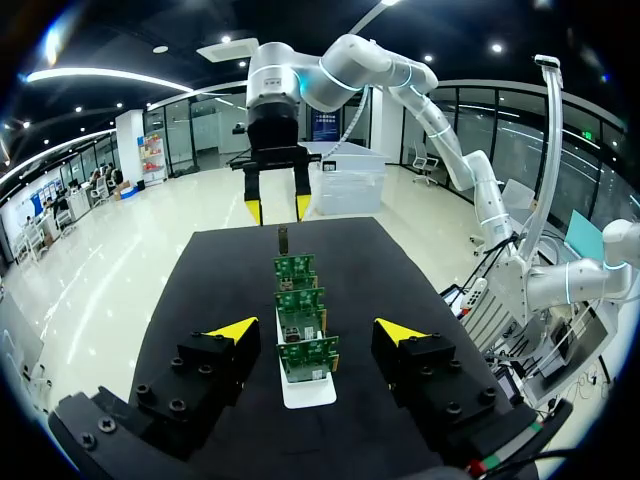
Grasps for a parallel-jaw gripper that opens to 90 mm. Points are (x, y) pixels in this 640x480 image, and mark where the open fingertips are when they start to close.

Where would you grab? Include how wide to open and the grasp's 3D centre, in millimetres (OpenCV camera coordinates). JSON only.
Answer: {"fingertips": [[273, 364], [342, 346]], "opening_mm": 82, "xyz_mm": [-15, 127, 213]}

